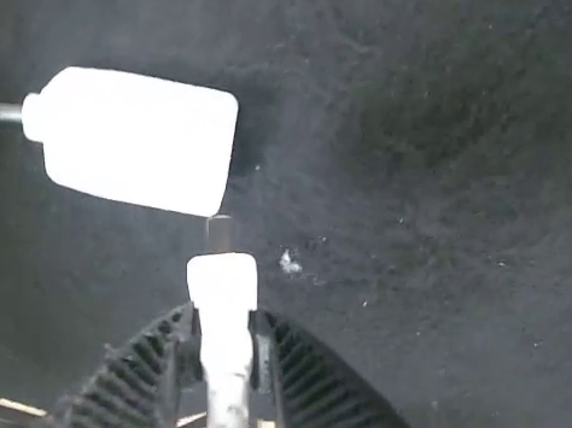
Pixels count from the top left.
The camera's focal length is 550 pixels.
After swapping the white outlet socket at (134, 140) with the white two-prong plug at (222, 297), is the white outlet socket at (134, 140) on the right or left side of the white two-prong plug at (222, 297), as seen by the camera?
right
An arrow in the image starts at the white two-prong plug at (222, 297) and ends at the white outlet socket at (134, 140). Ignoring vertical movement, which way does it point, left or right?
left
